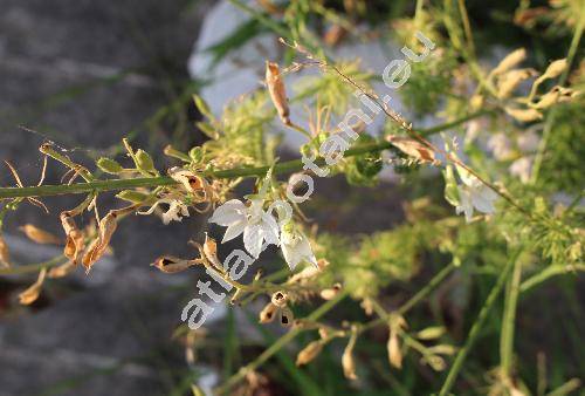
Prompt: Could you tell me whether the white flower at 247,224 would fit into a gap 4 cm wide? Yes or no?
Response: Yes.

Prompt: Work out how far the dried seed pod at 277,91 is from the camera's viewpoint.
Response: 29.8 cm.

Prompt: Measure the width of the dried seed pod at 277,91 from the image.
Response: 0.4 cm.

Prompt: How much does the dried seed pod at 277,91 measure along its longest side?
Response: 1.6 cm.

Prompt: How far is the white flower at 247,224 away from the flower petal at 228,213?
Response: 0.5 cm.

